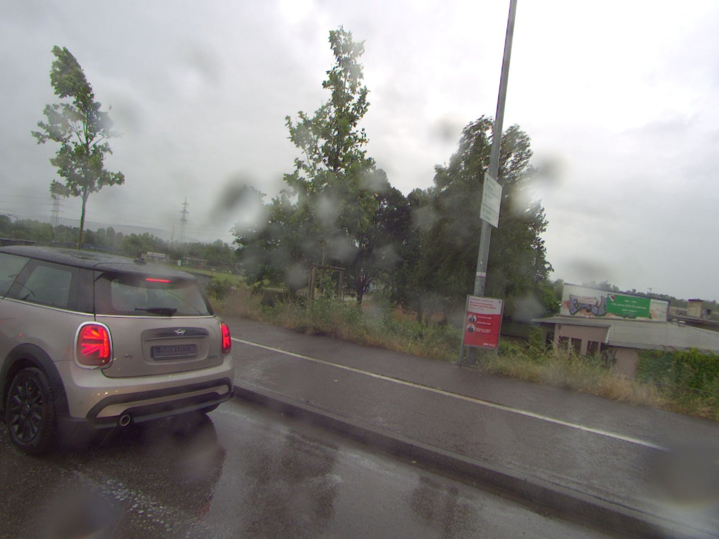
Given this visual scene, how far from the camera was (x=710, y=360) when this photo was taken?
50.7ft

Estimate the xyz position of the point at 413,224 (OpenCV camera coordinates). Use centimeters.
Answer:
(509, -409, 4213)

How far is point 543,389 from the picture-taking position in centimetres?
701

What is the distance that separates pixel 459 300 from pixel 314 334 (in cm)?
2557

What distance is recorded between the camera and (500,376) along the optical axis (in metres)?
7.43

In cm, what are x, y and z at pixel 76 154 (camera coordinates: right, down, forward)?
(-1087, -426, 1690)

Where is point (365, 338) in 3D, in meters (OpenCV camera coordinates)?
(0.13, 1.37, 9.05)

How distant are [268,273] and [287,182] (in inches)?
1139

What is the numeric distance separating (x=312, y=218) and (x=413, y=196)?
2930 centimetres

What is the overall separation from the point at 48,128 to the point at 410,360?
16.2m

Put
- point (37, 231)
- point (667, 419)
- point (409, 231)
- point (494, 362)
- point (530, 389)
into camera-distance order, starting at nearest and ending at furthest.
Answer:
point (667, 419) → point (530, 389) → point (494, 362) → point (37, 231) → point (409, 231)

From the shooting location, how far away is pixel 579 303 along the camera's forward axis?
51589mm

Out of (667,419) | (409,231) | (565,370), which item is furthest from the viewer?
(409,231)

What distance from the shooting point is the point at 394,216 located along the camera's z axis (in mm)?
39472

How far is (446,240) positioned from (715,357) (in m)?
19.8

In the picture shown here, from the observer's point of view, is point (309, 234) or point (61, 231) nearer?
point (61, 231)

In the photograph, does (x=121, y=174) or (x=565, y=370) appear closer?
(x=565, y=370)

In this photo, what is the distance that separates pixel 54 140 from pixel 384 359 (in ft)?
51.2

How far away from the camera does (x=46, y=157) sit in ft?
66.3

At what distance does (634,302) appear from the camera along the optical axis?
160 ft

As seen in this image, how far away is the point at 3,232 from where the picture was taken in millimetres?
19588

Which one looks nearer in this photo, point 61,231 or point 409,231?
point 61,231

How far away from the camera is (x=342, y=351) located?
8108mm
